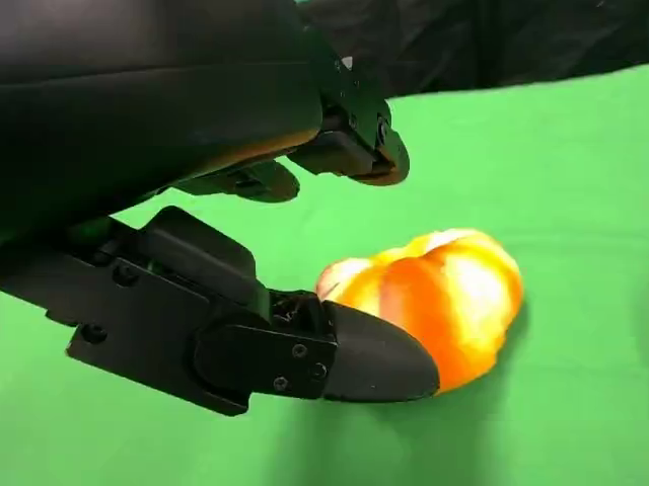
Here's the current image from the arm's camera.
Q1. The bread seen at (431, 298) — depth (cm)?
A1. 17 centimeters.

Q2. am i right that the point at (491, 184) is further from camera than the point at (302, 367)
A2. Yes.

Q3. What depth does the camera see the point at (466, 196) at (cm)?
A3. 30 centimeters.

Q4. So how far away from us is the point at (632, 180) in this picture (cm)?
A4. 26 centimeters.

Q5. Tell me the distance from the camera to the point at (438, 467). Give it in cm.
A5. 16 centimeters.

Q6. The point at (588, 437) — depth (cm)?
A6. 15 centimeters.

Q7. How much distance separates the camera from the point at (620, 446) (cm)?
A7. 15 centimeters.

Q8. How far is it from the point at (491, 184) over to the bread seen at (431, 298) (cm)?
A8. 17 centimeters.

